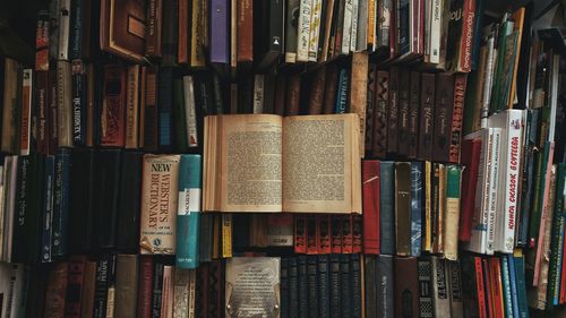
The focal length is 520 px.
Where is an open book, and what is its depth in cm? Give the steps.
Position in the image: (282, 163)
Edges: (204, 163), (360, 164)
Size in the image = √((360 - 204)² + (164 - 163)²) = 156 px
Real size ≈ 31.3 cm
Depth = focal length × real size / size in the image = 520 × 31.3 / 156 = 104.3 cm
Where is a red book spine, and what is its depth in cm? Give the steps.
Position in the image: (469, 186)
Edges: (464, 241), (472, 140)
Size in the image = √((472 - 464)² + (241 - 140)²) = 101 px
Real size ≈ 21.0 cm
Depth = focal length × real size / size in the image = 520 × 21.0 / 101 = 108.1 cm
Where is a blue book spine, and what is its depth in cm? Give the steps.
Position in the image: (188, 212)
Edges: (187, 267), (190, 155)
Size in the image = √((190 - 187)² + (267 - 155)²) = 112 px
Real size ≈ 22.3 cm
Depth = focal length × real size / size in the image = 520 × 22.3 / 112 = 103.5 cm
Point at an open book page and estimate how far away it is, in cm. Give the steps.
Position in the image: (322, 164)
Edges: (320, 115), (323, 212)
Size in the image = √((323 - 320)² + (212 - 115)²) = 97 px
Real size ≈ 19.3 cm
Depth = focal length × real size / size in the image = 520 × 19.3 / 97 = 103.5 cm
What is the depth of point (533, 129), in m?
1.094
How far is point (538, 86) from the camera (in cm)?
115.0
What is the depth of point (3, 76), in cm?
106.0
